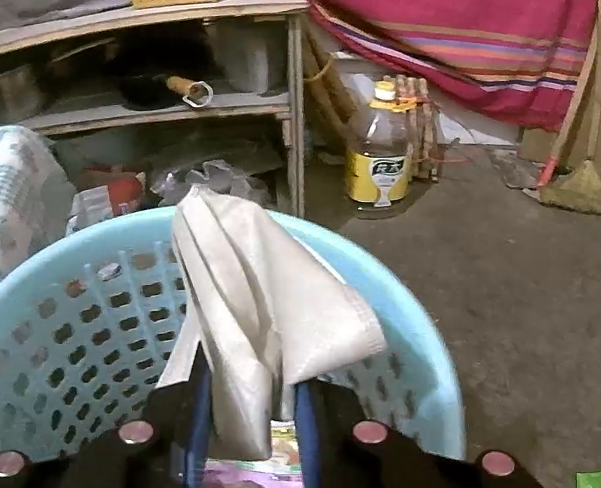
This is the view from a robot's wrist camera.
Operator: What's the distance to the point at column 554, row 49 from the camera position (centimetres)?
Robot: 104.8cm
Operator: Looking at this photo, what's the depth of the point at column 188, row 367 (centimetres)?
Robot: 11.0cm
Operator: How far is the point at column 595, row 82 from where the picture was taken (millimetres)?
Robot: 1050mm
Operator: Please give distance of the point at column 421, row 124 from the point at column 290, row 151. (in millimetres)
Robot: 457mm
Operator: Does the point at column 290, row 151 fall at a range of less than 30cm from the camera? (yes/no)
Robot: no
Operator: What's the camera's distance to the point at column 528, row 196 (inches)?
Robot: 46.4in
